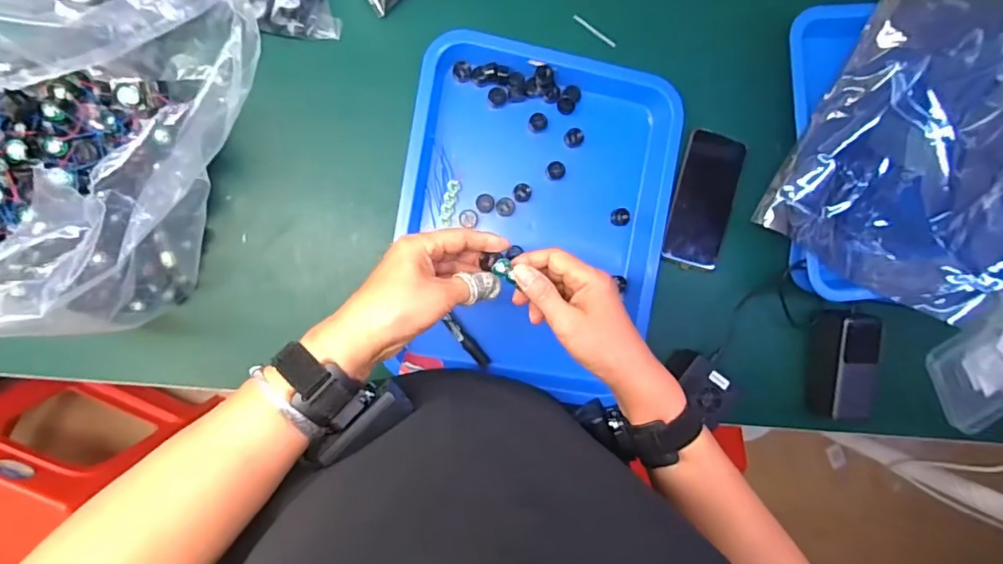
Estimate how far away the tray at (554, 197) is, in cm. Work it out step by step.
Edges: (559, 51), (503, 374)
Physical size ≈ 37.5 cm
Apparent size = √((559 − 503)² + (374 − 51)²) = 328 px
Focal length ≈ 500 px
Distance from the camera = focal length × physical size ÷ apparent size = 500 × 37.5 ÷ 328 = 57.2 cm
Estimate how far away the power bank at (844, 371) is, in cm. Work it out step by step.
Edges: (848, 309), (837, 419)
Physical size ≈ 13.1 cm
Apparent size = √((848 − 837)² + (419 − 309)²) = 111 px
Distance from the camera = focal length × physical size ÷ apparent size = 500 × 13.1 ÷ 111 = 59.0 cm
